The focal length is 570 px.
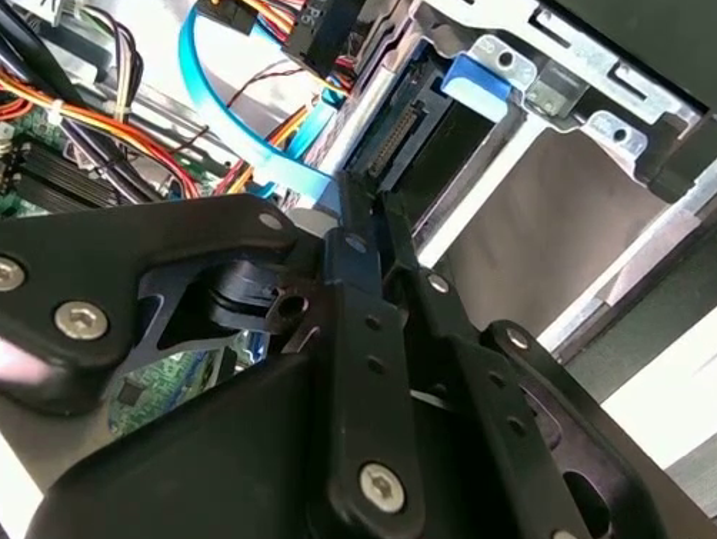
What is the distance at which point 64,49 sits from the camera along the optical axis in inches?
10.88

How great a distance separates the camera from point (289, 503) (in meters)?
0.066

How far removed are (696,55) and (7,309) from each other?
0.135 meters

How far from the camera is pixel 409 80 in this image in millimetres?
148

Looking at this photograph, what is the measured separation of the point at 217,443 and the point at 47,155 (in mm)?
285

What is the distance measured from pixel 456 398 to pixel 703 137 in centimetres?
9.1

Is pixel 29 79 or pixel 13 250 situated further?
pixel 29 79

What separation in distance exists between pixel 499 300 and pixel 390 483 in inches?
7.62

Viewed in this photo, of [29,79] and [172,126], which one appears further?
[172,126]

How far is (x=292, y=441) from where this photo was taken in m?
0.075

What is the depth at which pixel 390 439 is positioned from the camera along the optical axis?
2.87 inches

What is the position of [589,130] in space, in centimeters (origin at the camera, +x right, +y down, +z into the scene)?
(5.8, -3.5, 14.5)

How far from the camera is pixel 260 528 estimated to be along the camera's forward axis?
6.2cm

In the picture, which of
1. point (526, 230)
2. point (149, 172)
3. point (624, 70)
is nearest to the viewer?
point (624, 70)

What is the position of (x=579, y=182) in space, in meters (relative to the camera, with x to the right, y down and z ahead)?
(0.086, -0.034, 0.226)

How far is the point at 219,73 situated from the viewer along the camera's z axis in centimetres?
29.1

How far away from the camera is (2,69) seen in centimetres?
20.3

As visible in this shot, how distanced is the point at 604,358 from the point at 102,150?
204mm

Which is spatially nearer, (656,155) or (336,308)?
(336,308)

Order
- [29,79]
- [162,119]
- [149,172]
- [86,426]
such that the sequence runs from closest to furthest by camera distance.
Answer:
[86,426] < [29,79] < [149,172] < [162,119]

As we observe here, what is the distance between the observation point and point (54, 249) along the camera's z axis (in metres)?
0.078

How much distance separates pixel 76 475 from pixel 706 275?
150mm

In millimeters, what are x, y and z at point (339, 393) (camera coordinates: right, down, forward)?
(-3, 17, 76)
